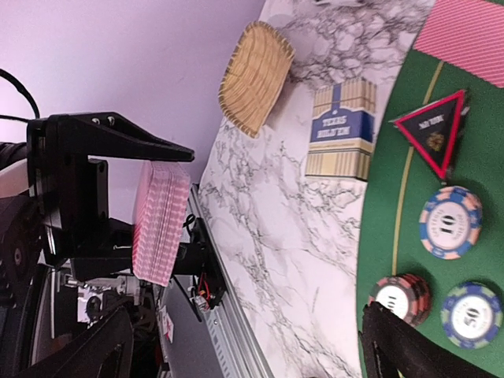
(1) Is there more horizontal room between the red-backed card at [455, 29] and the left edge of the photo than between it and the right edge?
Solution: Yes.
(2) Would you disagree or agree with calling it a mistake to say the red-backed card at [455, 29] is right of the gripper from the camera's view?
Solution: Disagree.
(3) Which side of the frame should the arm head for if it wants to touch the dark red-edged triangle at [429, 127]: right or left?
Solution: Right.
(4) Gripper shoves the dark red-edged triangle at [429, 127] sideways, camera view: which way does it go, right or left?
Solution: Right.
